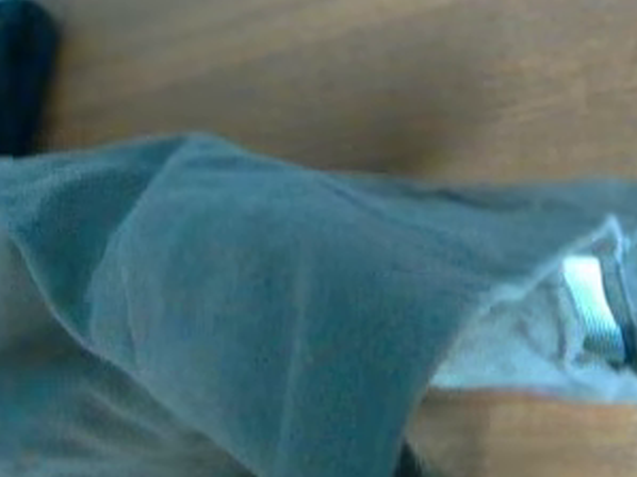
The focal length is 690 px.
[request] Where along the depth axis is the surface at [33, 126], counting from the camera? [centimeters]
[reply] From where the picture was taken, the surface at [33, 126] is about 68.2 centimeters away.
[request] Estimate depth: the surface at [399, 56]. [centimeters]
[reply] Relative to the camera, the surface at [399, 56] sits at a depth of 51.8 centimeters.
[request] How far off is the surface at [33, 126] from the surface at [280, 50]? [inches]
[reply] Taking depth into account, the surface at [280, 50] and the surface at [33, 126] are 10.8 inches apart.
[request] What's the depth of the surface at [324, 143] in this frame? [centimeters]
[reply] From the viewpoint of this photo, the surface at [324, 143] is 53.6 centimeters away.
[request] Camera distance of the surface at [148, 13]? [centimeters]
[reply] The range from the camera to the surface at [148, 13] is 64.7 centimeters.
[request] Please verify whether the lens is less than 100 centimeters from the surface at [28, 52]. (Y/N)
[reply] Y.
